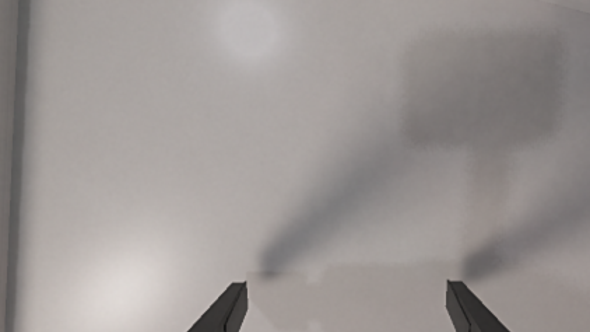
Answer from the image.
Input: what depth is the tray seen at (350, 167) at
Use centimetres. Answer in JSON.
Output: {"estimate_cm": 15.6}
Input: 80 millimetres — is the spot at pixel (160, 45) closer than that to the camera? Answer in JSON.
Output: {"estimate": false}
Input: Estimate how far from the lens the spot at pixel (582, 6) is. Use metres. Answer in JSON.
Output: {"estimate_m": 0.125}
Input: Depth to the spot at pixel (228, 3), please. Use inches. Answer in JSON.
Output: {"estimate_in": 5.8}
